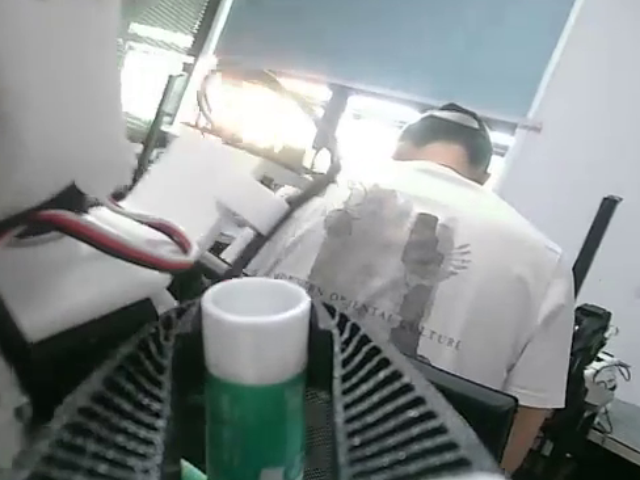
1. How far back from the lens is the spot at pixel column 323, row 64?
(1) 33ft (2) 8ft (3) 16ft (4) 4ft
2
2. Compared with the spot at pixel column 544, row 180, is the spot at pixel column 357, row 209 closer to the camera?
(1) Yes (2) No
1
3. How far away does the spot at pixel column 395, row 277 sit from the point where this was shot?
(1) 3ft (2) 1ft
1
4. From the camera, how far is the spot at pixel column 617, row 429?
(1) 35ft (2) 5ft (3) 9ft (4) 18ft
2
5. Say which is nearer to the lens: the spot at pixel column 516, row 70 or the spot at pixel column 88, row 38.
(1) the spot at pixel column 516, row 70 (2) the spot at pixel column 88, row 38
2
